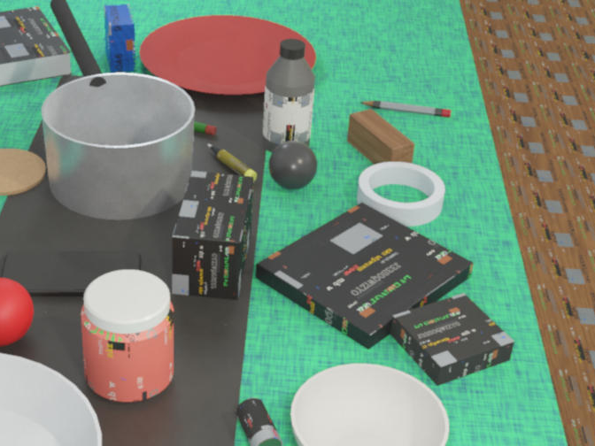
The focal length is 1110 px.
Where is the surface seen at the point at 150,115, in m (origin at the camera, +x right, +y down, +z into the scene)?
(-0.177, -0.129, 1.333)

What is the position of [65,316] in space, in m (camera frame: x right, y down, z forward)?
(-0.229, 0.092, 1.089)

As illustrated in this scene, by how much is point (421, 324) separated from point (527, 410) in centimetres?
12.7

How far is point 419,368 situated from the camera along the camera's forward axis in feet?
3.483

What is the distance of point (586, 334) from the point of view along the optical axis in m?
2.554

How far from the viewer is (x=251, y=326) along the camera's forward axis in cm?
109.6

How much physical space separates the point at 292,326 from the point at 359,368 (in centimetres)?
13.0

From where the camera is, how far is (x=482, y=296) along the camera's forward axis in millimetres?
1160

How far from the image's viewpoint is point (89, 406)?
0.927 meters

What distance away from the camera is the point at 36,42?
1502mm

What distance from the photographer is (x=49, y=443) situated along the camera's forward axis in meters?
0.945

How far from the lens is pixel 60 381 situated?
952 mm

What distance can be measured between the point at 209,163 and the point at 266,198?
9.9 cm

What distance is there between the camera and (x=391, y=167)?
1312 mm

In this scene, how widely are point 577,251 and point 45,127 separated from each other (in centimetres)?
189.2

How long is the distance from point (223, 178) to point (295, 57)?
0.207 metres

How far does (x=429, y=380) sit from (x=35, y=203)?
491 millimetres

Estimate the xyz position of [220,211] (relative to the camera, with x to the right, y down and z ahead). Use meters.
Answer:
(-0.078, -0.012, 1.127)
